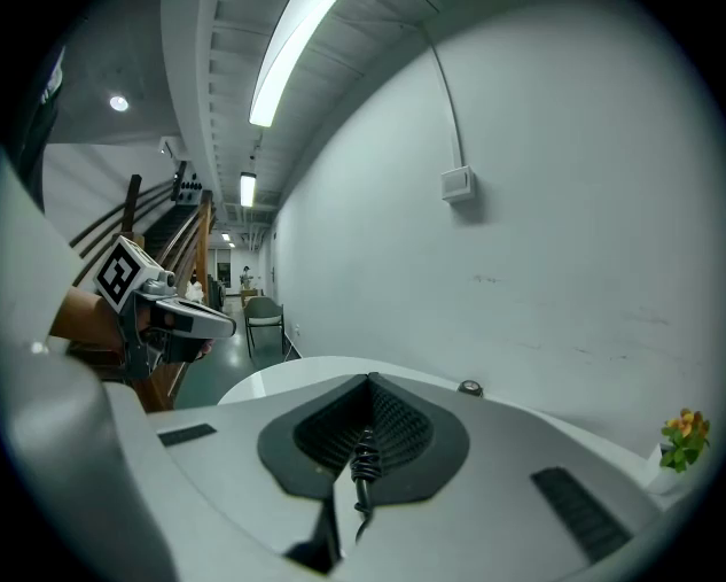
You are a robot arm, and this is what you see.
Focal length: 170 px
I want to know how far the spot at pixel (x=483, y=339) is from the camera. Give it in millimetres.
399

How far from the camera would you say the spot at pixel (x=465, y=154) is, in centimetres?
38.9

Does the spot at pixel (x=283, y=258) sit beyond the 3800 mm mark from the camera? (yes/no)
No

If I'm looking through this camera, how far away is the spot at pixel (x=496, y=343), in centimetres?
37.1

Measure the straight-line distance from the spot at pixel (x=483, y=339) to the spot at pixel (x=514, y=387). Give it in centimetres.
15.3

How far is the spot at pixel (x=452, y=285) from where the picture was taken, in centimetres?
47.2

